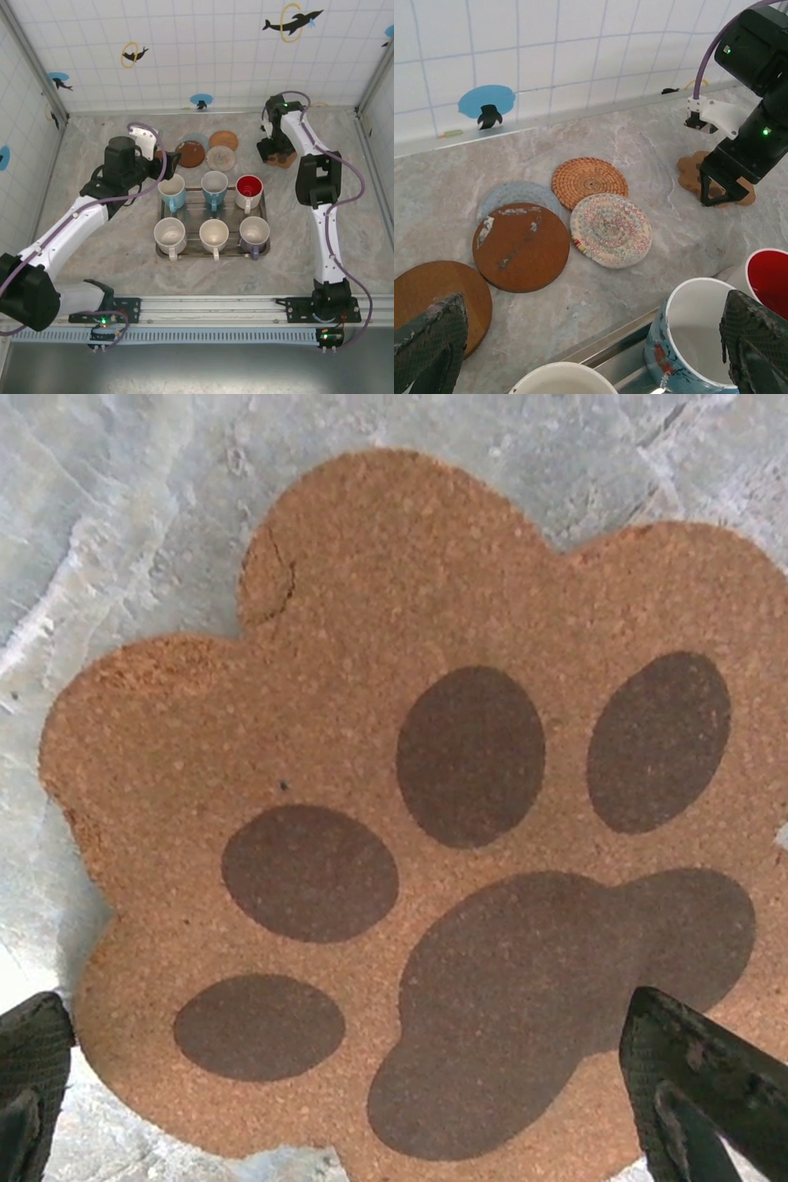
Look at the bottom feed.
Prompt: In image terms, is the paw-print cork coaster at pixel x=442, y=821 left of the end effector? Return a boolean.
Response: false

